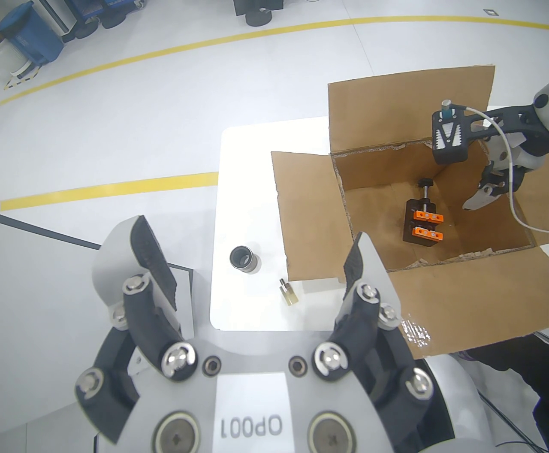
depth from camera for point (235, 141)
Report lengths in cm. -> about 63.6 cm
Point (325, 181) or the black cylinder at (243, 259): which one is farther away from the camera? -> the black cylinder at (243, 259)
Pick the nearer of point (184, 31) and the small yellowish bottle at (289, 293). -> the small yellowish bottle at (289, 293)
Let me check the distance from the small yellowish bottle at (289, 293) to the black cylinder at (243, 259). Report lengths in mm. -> about 131 mm
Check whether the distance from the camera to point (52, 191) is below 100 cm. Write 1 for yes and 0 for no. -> 0
